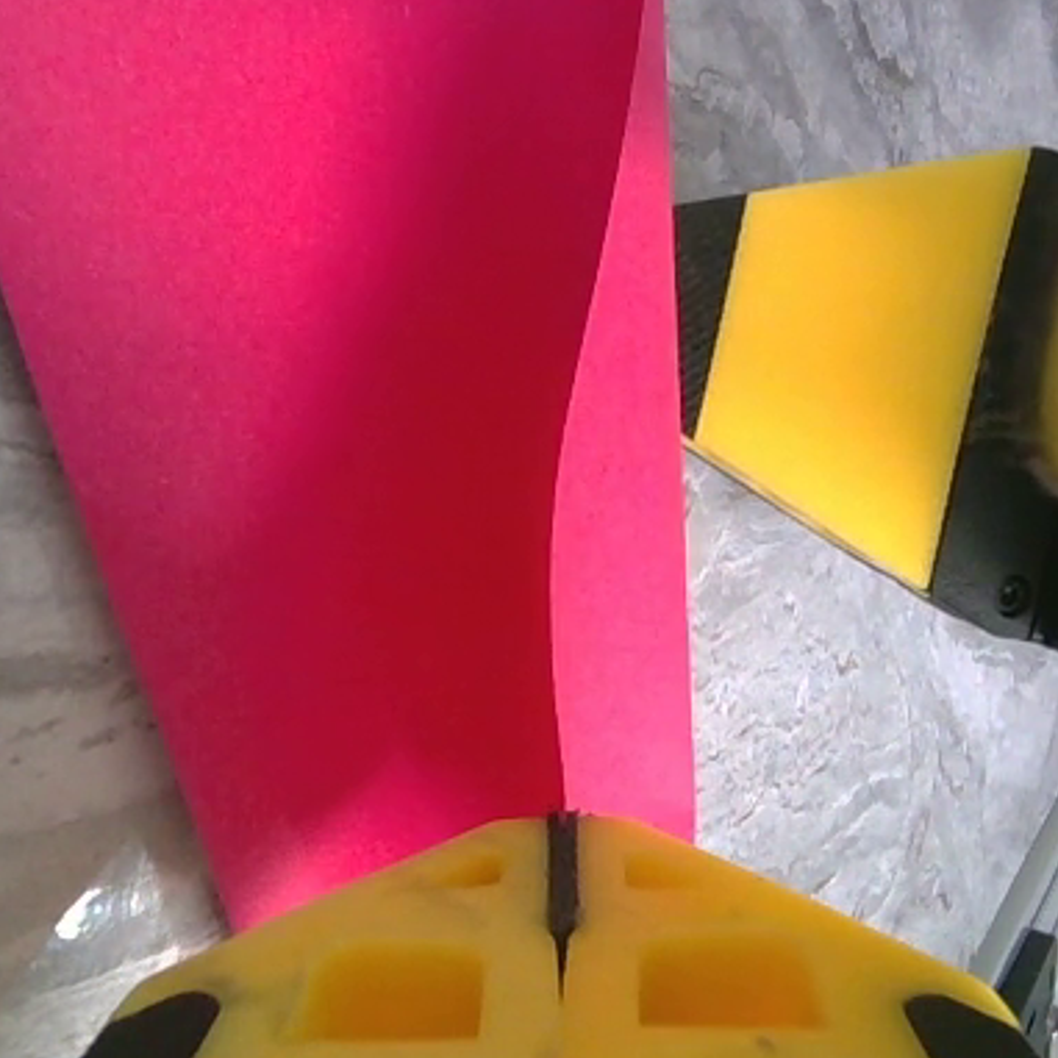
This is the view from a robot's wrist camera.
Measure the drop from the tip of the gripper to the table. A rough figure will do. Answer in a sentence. The drop is 0.03 metres.
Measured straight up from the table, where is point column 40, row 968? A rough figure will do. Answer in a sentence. It's 0.00 metres up.
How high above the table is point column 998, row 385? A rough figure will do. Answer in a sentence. Its height is 0.04 metres.
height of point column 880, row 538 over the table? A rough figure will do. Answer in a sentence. Its height is 0.03 metres.
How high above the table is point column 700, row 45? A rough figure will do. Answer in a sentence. Its height is 0.00 metres.
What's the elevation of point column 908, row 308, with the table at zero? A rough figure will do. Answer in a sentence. It's 0.04 metres up.
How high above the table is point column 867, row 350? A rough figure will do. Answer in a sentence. Its height is 0.03 metres.
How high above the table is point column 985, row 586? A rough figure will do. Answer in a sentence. Its height is 0.04 metres.
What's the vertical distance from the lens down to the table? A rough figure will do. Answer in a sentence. The camera is at 0.08 metres.
